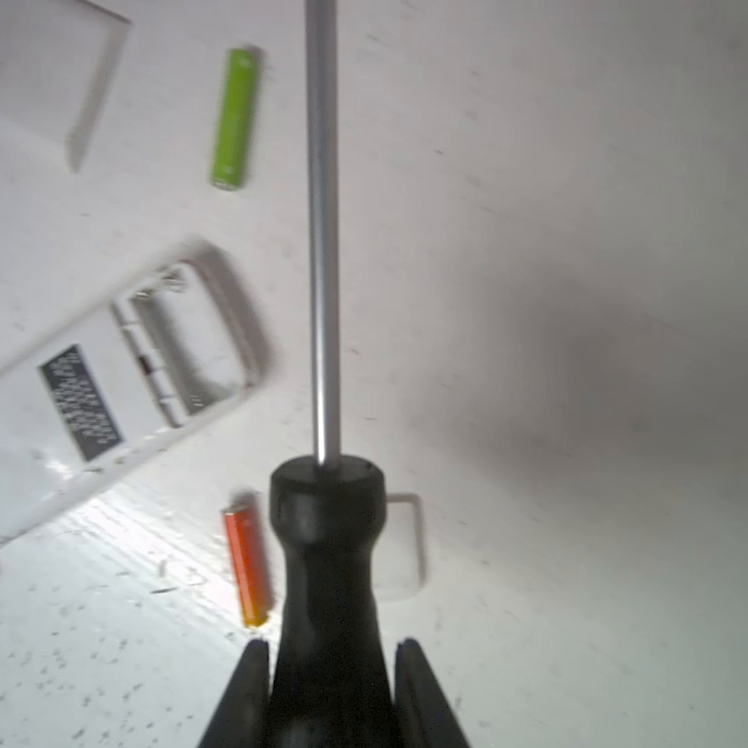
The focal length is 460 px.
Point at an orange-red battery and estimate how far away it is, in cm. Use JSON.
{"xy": [237, 517], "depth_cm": 16.9}
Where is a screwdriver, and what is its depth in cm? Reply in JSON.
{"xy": [332, 729], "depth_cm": 6.8}
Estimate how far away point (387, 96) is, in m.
0.164
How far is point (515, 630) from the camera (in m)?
0.168
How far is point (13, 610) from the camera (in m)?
0.193
